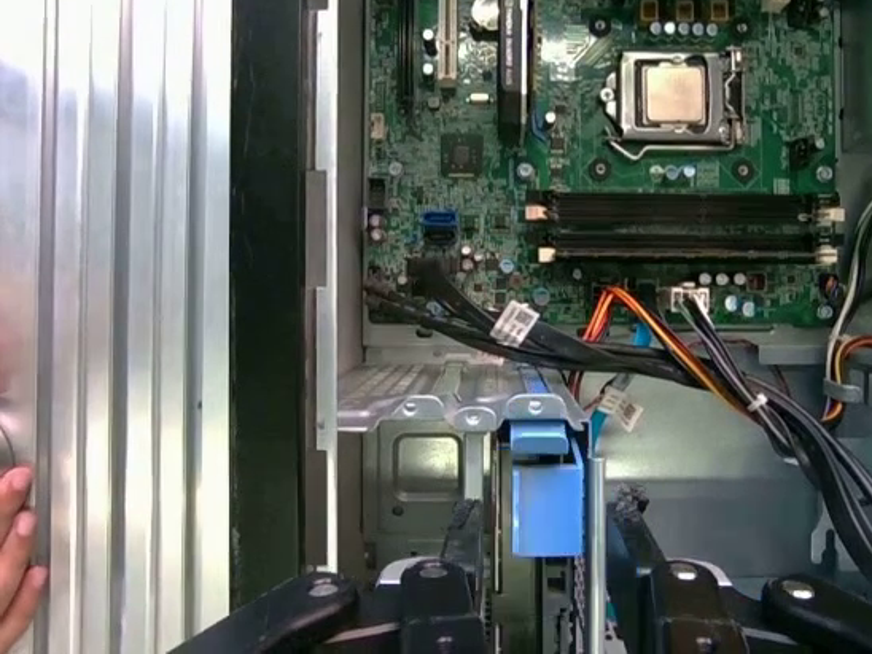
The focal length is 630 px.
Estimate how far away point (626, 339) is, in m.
0.31
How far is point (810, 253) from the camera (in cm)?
32.0
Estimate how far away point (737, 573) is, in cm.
34.3
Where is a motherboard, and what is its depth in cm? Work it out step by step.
Position in the image: (602, 69)
Opposite edges: (368, 109), (836, 109)
Span in pixels = 836 - 368 = 468 px
True span ≈ 24.5 cm
Depth = focal length × true span / span in pixels = 630 × 24.5 / 468 = 33.0 cm
